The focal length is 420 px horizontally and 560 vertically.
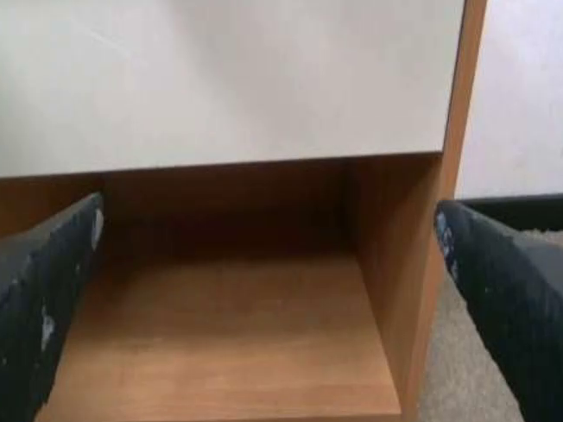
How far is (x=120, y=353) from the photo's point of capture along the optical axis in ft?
1.499

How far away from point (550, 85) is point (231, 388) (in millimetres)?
528

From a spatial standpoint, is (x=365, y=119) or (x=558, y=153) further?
(x=558, y=153)

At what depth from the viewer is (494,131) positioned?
2.088 ft

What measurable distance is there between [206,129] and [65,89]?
91mm

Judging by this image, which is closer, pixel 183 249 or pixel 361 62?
pixel 361 62

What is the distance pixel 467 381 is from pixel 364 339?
0.154 metres

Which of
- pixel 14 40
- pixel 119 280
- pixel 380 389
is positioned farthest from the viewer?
pixel 119 280

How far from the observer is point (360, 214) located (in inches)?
21.28

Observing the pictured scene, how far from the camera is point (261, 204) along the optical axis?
650 millimetres

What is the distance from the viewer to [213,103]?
0.261 meters

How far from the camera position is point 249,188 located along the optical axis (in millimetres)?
638

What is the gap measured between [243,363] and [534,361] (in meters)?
0.381

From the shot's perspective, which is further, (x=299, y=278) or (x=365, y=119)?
(x=299, y=278)

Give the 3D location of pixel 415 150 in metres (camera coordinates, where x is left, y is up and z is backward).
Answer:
(-0.087, 0.030, -0.288)

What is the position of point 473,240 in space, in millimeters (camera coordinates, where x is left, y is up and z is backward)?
(-49, -6, -114)

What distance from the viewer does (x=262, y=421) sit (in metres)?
0.406

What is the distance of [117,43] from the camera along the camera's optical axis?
242 mm

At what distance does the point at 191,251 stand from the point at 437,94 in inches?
15.48

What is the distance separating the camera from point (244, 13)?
0.788ft

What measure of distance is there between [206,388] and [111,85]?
0.264m

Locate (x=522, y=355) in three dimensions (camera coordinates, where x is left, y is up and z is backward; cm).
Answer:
(-5.3, -2.4, -9.9)

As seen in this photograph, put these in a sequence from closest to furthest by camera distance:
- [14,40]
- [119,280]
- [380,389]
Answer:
[14,40]
[380,389]
[119,280]
